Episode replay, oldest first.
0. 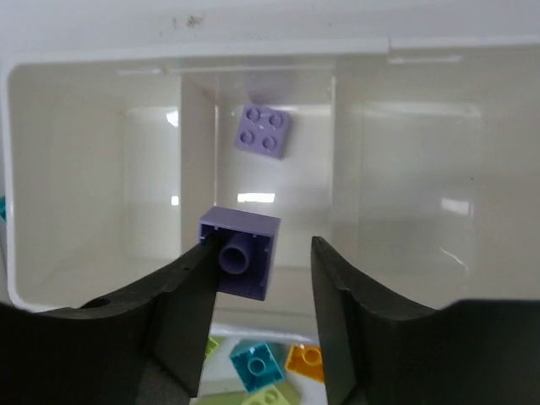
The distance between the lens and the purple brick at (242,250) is 13.3 cm.
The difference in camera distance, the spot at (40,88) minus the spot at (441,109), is -3.5 cm.
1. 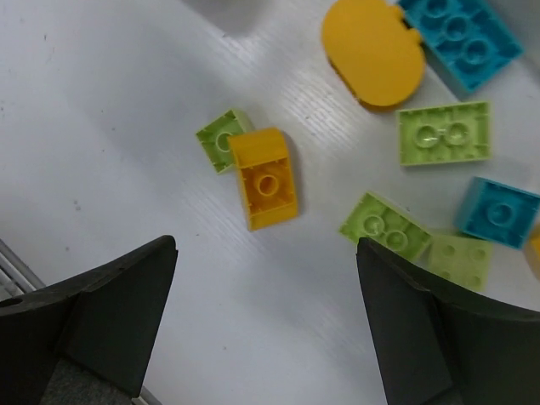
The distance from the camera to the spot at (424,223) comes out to 20.7 cm.
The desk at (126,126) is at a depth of 25.2 cm.
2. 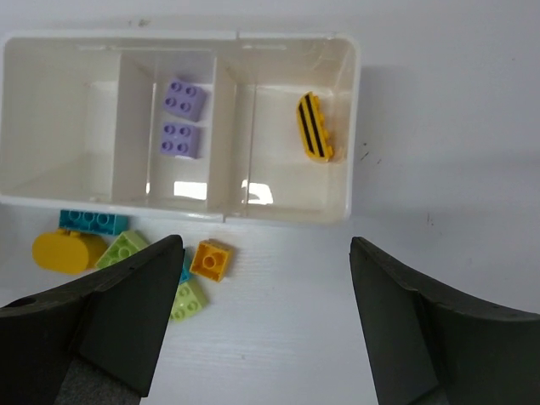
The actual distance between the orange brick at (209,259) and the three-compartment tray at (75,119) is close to 20.3 cm.
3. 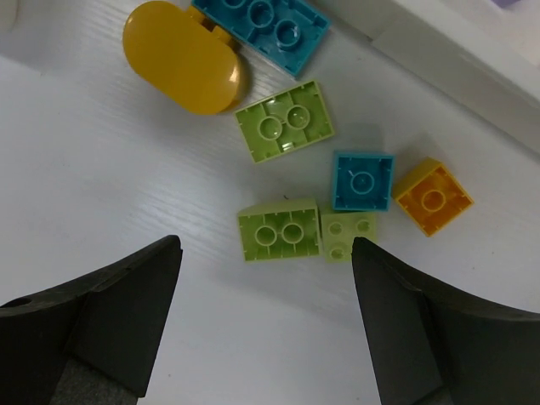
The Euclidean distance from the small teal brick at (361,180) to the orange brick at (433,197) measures 4.2 cm.
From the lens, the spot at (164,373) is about 26.2 cm away.
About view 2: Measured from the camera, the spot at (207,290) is 34.8 cm away.
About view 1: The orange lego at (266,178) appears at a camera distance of 20.2 cm.
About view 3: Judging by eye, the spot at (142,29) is 16.1 cm from the camera.
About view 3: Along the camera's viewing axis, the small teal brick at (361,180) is 18.6 cm out.
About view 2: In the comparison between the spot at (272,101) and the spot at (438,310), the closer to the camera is the spot at (438,310).
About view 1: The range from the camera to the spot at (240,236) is 24.2 cm.
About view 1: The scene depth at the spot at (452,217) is 20.2 cm.
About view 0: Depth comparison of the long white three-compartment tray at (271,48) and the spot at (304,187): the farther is the spot at (304,187).
